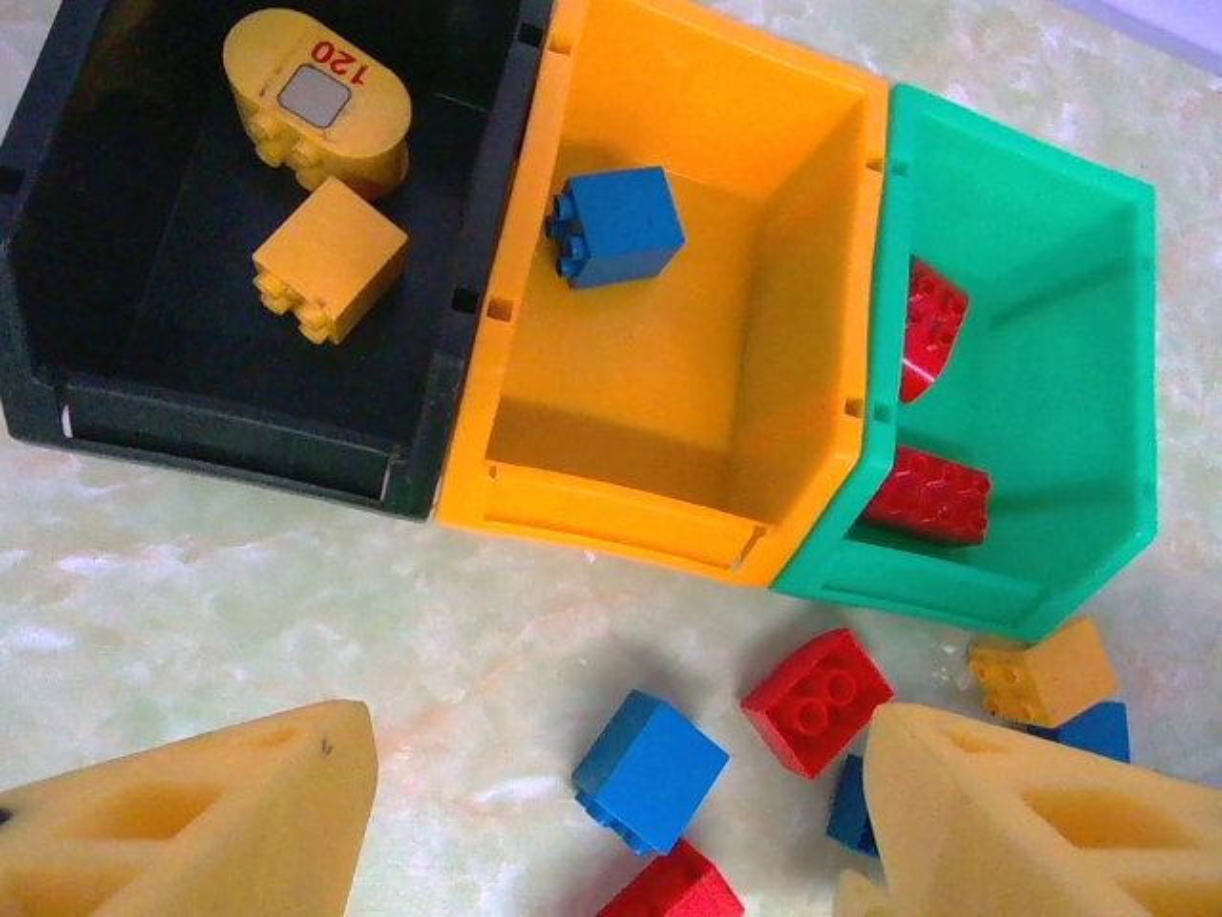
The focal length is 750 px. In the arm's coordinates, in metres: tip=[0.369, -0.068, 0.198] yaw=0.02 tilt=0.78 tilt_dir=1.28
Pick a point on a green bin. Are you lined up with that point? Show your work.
Green bin: pixel (1041, 400)
Going straight down, the gripper lands at: (469, 648)
Gap right in the picture: about 0.227 m
Gap up in the picture: about 0.103 m
Picture right, in the arm's axes = (cos(yaw), sin(yaw)) = (cos(0.02), sin(0.02)) = (1.000, 0.020)
Picture up, in the arm's axes = (-sin(yaw), cos(yaw)) = (-0.020, 1.000)
Move = gap right * picture right + gap up * picture up = 0.227 * (1.000, 0.020) + 0.103 * (-0.020, 1.000) = (0.225, 0.108) m
Target = tip + move = (0.369, -0.068) + (0.225, 0.108) = (0.594, 0.040) m
Length of the move = sqrt(0.225^2 + 0.108^2) = 0.250 m
Lined up (within 0.02 m)? 0.250 >= 0.02, so no
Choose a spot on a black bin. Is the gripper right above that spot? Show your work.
Black bin: pixel (142, 348)
Going straight down, the gripper lands at: (469, 648)
Gap right in the picture: about -0.115 m
Gap up in the picture: about 0.096 m
Picture right, in the arm's axes = (cos(yaw), sin(yaw)) = (cos(0.02), sin(0.02)) = (1.000, 0.020)
Picture up, in the arm's axes = (-sin(yaw), cos(yaw)) = (-0.020, 1.000)
Move = gap right * picture right + gap up * picture up = -0.115 * (1.000, 0.020) + 0.096 * (-0.020, 1.000) = (-0.117, 0.094) m
Target = tip + move = (0.369, -0.068) + (-0.117, 0.094) = (0.252, 0.026) m
Length of the move = sqrt((-0.117)^2 + 0.094^2) = 0.150 m
Lined up (within 0.02 m)? 0.150 >= 0.02, so no
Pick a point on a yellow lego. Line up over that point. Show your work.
Yellow lego: pixel (333, 256)
Going straight down, the gripper lands at: (469, 648)
Gap right in the picture: about -0.055 m
Gap up in the picture: about 0.122 m
Picture right, in the arm's axes = (cos(yaw), sin(yaw)) = (cos(0.02), sin(0.02)) = (1.000, 0.020)
Picture up, in the arm's axes = (-sin(yaw), cos(yaw)) = (-0.020, 1.000)
Move = gap right * picture right + gap up * picture up = -0.055 * (1.000, 0.020) + 0.122 * (-0.020, 1.000) = (-0.057, 0.121) m
Target = tip + move = (0.369, -0.068) + (-0.057, 0.121) = (0.312, 0.053) m
Length of the move = sqrt((-0.057)^2 + 0.121^2) = 0.134 m
Lined up already (within 0.02 m)? 0.134 >= 0.02, so no
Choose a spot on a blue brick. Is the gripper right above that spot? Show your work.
Blue brick: pixel (646, 772)
Going straight down, the gripper lands at: (469, 648)
Gap right in the picture: about 0.056 m
Gap up in the picture: about -0.038 m
Picture right, in the arm's axes = (cos(yaw), sin(yaw)) = (cos(0.02), sin(0.02)) = (1.000, 0.020)
Picture up, in the arm's axes = (-sin(yaw), cos(yaw)) = (-0.020, 1.000)
Move = gap right * picture right + gap up * picture up = 0.056 * (1.000, 0.020) + (-0.038) * (-0.020, 1.000) = (0.057, -0.037) m
Target = tip + move = (0.369, -0.068) + (0.057, -0.037) = (0.426, -0.105) m
Length of the move = sqrt(0.057^2 + (-0.037)^2) = 0.068 m
Lined up (within 0.02 m)? 0.068 >= 0.02, so no
